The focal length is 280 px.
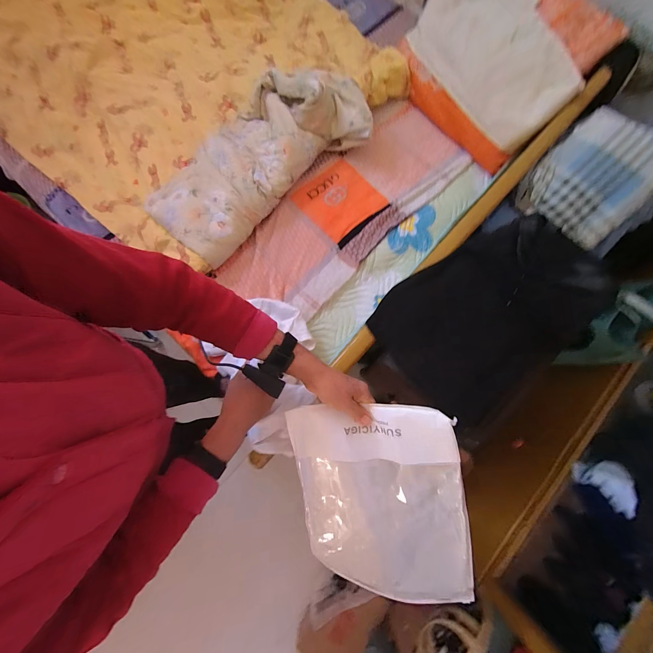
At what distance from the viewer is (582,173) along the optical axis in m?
0.74

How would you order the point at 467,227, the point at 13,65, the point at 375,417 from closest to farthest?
the point at 375,417
the point at 467,227
the point at 13,65

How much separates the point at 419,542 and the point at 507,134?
3.565ft

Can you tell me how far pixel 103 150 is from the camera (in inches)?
37.09

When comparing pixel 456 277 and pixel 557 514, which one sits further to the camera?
pixel 557 514

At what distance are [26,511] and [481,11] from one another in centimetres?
140.3

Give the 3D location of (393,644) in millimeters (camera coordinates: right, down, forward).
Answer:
(218, 1028, 908)

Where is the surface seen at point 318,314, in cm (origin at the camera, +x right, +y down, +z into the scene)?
(-2.5, -3.7, 84.3)

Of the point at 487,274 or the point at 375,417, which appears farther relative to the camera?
the point at 487,274

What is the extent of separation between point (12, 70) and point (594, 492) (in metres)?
2.18

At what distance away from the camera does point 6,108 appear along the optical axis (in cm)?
95.2

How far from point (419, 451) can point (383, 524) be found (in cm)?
15.9

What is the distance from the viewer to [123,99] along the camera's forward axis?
93.8cm

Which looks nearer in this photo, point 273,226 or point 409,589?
point 409,589

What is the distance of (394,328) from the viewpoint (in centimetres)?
64.2

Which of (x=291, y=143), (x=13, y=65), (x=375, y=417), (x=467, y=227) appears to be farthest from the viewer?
(x=13, y=65)

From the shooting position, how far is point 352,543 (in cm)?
50.1

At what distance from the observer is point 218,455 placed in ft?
1.38

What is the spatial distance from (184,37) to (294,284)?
3.167 ft

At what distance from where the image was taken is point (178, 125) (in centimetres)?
93.3

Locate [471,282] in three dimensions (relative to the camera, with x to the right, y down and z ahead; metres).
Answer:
(0.322, -0.097, 0.626)

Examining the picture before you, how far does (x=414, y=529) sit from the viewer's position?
1.570ft

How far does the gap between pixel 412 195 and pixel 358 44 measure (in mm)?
620
